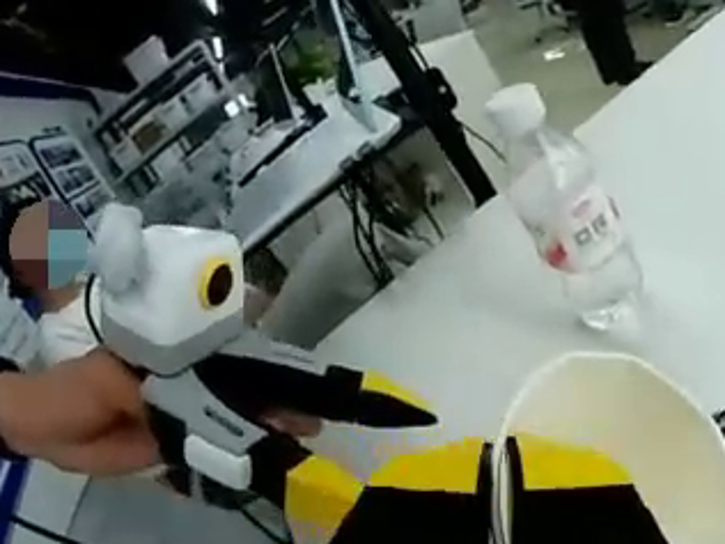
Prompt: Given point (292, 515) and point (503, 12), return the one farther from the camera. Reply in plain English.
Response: I'd go with point (503, 12).

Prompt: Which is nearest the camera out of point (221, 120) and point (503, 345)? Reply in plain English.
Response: Looks like point (503, 345).

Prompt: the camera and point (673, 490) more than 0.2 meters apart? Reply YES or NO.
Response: NO.

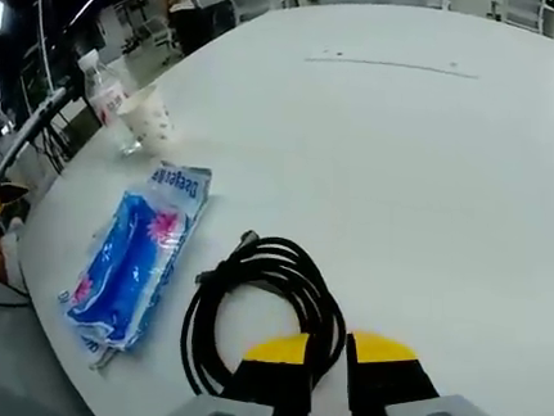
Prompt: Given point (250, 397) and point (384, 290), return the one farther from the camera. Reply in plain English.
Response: I'd go with point (384, 290).

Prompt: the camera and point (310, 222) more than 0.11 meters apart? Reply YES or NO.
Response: YES.

